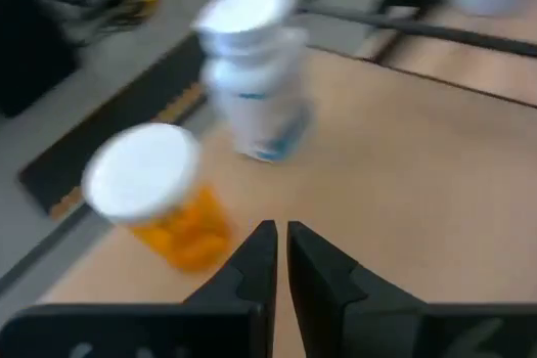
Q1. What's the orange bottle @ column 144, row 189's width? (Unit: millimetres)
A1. My estimate is 43 mm.

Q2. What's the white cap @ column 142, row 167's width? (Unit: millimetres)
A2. My estimate is 47 mm.

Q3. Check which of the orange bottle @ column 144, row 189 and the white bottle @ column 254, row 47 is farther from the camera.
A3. The white bottle, it's more distant.

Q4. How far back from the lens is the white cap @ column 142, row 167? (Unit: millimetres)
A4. 128 mm from the camera.

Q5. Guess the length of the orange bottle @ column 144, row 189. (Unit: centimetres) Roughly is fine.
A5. Somewhere around 8 cm.

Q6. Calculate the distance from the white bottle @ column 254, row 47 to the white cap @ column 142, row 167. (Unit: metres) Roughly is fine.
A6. I'd say 0.07 m.

